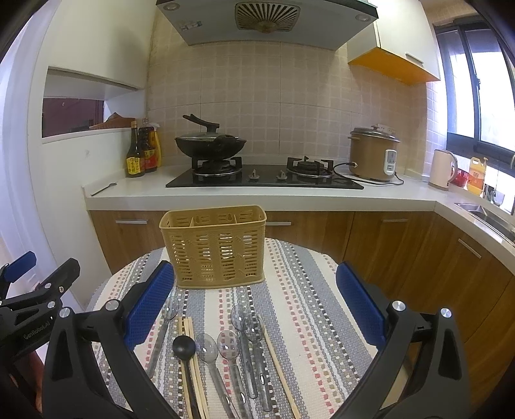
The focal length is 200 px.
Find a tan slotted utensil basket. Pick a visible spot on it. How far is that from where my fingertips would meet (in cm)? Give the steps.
Where the fingertips would meet: pixel (258, 264), depth ≈ 12.9 cm
Tan slotted utensil basket: pixel (214, 247), depth ≈ 33.2 cm
Forward = object depth - fingertip depth = 33.2 - 12.9 = 20.3 cm
Right of the fingertips ≈ -7.3 cm
Down from the fingertips ≈ 2.7 cm
Total distance = sqrt(forward^2 + right^2 + down^2) = sqrt(20.3^2 + (-7.3)^2 + 2.7^2) = 21.7 cm
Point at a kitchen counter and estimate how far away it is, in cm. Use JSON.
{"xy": [257, 198], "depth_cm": 57.4}
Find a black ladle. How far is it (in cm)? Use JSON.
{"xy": [184, 347], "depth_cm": 22.3}
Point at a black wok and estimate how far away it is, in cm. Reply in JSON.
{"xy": [211, 145], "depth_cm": 69.0}
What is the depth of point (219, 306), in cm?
32.9
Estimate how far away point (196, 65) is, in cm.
88.4
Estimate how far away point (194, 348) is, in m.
0.232
